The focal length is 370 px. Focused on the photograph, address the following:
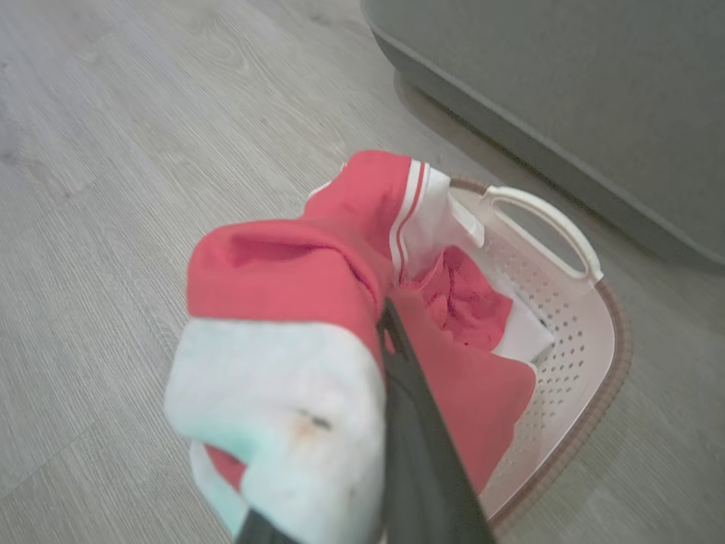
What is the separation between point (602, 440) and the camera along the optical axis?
0.377 meters

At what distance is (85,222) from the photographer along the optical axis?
530 mm

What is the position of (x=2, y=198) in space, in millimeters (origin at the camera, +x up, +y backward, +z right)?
(113, -559, -552)

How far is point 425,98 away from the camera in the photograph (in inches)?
21.82

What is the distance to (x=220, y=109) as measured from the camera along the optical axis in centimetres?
58.5

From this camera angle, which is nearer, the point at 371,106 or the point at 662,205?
the point at 662,205

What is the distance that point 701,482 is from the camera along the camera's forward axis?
1.159 feet

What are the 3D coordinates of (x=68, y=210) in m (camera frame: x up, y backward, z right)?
(0.090, -0.541, -0.430)

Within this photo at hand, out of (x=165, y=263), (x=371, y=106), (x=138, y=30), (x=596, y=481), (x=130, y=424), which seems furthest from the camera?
(x=138, y=30)

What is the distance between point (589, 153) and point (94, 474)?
0.616 metres

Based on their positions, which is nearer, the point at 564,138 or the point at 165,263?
the point at 564,138

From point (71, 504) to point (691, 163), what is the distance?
681mm

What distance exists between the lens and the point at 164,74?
2.050 ft

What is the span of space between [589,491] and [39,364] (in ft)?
2.123

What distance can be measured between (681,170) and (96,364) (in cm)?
63.6

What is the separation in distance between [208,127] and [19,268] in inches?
13.02

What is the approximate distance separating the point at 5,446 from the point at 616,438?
2.256 feet

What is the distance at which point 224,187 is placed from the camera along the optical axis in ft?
1.746

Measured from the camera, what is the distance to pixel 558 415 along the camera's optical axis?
0.910 feet

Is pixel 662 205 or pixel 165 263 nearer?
pixel 662 205

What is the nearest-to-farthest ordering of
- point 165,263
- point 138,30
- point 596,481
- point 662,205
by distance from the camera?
1. point 662,205
2. point 596,481
3. point 165,263
4. point 138,30

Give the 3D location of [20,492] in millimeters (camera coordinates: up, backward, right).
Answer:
(-249, -413, -385)

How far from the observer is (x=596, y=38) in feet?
0.871
